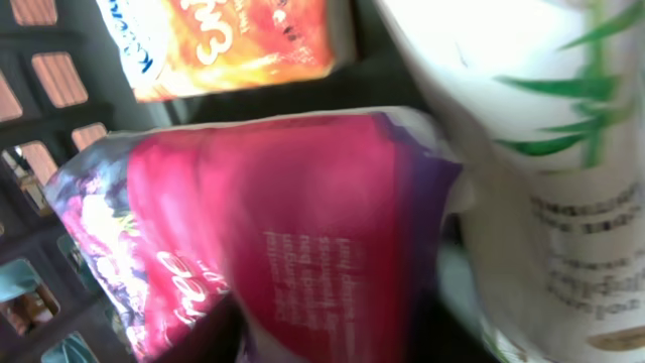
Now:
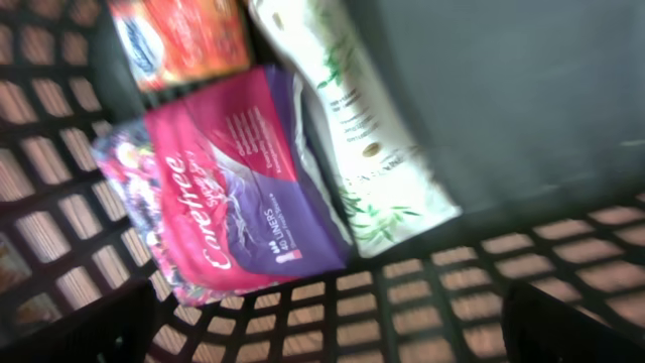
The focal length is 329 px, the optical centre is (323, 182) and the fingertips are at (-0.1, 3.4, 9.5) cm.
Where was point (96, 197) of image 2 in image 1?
[63, 256]
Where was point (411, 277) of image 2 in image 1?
out of view
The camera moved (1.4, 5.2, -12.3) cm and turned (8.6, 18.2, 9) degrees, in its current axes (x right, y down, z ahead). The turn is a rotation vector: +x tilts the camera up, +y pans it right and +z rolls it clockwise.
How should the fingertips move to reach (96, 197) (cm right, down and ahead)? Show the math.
Same point in image 1: (63, 256)
Lens distortion: small
With the camera's turn undone = (63, 256) rotated by (-8.6, -18.2, -9) degrees = (-177, 429)
Parallax in x = -177 - 96 = -273 px
Pixels from centre = -177 - 323 = -500 px
Depth = (focal length * move right - pixels from centre * move ahead) / parallax = (329 * 1.4 - (-500) * (-12.3)) / (-273) = (460.6 - 6150) / (-273) = -5689.4 / (-273) = 20.8 cm
Right of the camera: about -14.6 cm
Down from the camera: about 0.9 cm
Offset = (right, down, depth) - fingertips = (-14.6, 0.9, 20.8) - (-0.1, 3.4, 9.5) = (-14.5, -2.5, 11.3) cm
Between the fingers? no
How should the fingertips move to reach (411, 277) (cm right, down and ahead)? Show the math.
Same point in image 1: out of view, so can't triangulate
Estimated depth: about 23.0 cm
Right of the camera = (x - centre x) * depth / focal length = (411 - 323) * 23.0 / 329 = 6.2 cm
Down from the camera = (y - centre y) * depth / focal length = (277 - 182) * 23.0 / 329 = 6.6 cm
Offset = (right, down, depth) - fingertips = (6.2, 6.6, 23.0) - (-0.1, 3.4, 9.5) = (6.3, 3.2, 13.5) cm
Between the fingers? no
